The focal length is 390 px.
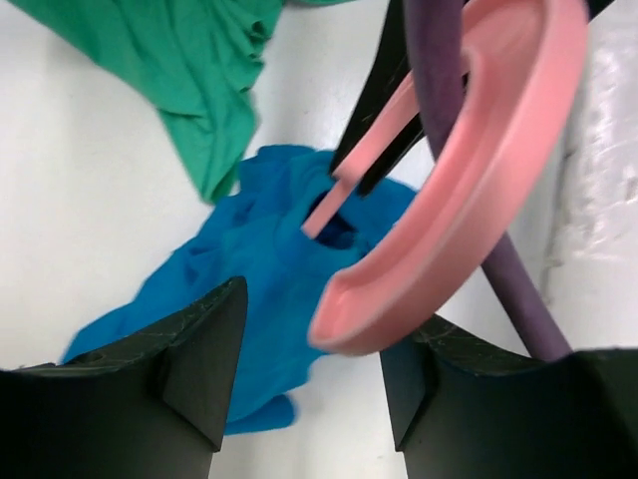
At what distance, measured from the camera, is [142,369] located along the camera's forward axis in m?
0.07

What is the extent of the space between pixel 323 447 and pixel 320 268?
0.643ft

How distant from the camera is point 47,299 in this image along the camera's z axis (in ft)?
1.54

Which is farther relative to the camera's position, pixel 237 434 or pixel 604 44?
pixel 237 434

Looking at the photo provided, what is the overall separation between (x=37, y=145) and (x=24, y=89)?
7.2cm

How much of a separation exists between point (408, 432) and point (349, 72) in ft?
1.19

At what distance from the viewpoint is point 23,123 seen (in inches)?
18.68

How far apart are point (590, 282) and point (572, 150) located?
0.382 feet

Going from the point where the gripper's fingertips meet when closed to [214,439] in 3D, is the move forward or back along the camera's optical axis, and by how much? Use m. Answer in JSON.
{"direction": "back", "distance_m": 0.039}

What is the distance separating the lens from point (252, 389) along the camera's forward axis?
1.171 ft

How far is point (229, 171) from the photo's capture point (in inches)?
15.98

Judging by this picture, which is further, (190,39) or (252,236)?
(190,39)

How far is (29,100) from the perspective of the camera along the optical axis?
47.2cm

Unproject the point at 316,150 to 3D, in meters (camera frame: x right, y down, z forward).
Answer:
(-0.005, -0.090, 0.370)

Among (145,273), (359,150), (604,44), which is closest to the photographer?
(359,150)

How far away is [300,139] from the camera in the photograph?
15.54 inches

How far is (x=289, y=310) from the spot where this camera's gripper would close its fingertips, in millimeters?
201

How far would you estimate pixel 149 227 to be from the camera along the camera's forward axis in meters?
0.43

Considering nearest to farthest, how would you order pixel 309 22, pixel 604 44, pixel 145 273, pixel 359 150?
pixel 359 150 < pixel 604 44 < pixel 309 22 < pixel 145 273

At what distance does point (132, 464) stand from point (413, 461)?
5.9 cm

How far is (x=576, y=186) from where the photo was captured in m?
0.34

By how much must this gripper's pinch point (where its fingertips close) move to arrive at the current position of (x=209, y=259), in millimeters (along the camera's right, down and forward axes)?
(-98, -3, 211)

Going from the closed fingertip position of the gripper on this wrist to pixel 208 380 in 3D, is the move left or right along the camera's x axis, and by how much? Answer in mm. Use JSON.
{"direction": "left", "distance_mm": 25}

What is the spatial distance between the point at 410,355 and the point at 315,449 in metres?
0.36

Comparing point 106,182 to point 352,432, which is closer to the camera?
point 352,432

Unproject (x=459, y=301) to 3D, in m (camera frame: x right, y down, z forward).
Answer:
(0.127, 0.053, 0.361)

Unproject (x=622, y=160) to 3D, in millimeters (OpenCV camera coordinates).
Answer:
(256, -72, 329)
